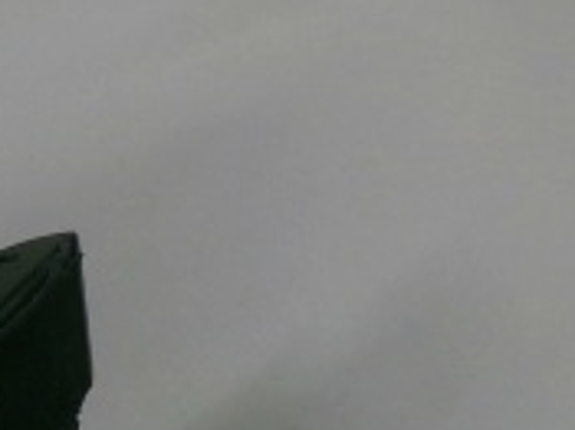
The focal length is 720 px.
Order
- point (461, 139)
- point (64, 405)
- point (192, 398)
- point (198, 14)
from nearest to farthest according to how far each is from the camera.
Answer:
point (64, 405) → point (192, 398) → point (461, 139) → point (198, 14)

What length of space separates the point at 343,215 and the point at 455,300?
0.034 metres

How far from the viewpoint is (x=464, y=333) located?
0.155 metres

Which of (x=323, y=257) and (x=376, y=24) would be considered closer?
(x=323, y=257)

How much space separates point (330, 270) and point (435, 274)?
0.080ft

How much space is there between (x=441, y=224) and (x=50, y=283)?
0.363 feet

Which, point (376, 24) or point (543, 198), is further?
point (376, 24)

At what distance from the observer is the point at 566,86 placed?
0.676ft

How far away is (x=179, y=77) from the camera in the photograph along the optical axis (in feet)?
0.652

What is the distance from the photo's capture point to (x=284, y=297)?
158 millimetres

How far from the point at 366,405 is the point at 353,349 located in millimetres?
13

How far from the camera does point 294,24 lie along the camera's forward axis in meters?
0.216

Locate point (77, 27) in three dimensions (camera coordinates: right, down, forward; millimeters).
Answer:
(-61, -54, 209)

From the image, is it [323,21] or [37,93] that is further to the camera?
[323,21]

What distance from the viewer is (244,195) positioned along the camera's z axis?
175 millimetres

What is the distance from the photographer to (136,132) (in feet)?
0.608

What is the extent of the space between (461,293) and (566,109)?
0.240 ft

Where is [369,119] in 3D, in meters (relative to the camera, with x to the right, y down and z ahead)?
(0.022, -0.026, 0.193)

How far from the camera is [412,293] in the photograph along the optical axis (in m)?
0.161

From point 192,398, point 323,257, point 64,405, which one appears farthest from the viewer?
point 323,257

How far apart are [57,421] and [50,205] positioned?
0.093 meters

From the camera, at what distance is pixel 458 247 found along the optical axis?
0.169 meters

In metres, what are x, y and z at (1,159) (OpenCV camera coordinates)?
(-0.070, -0.014, 0.177)
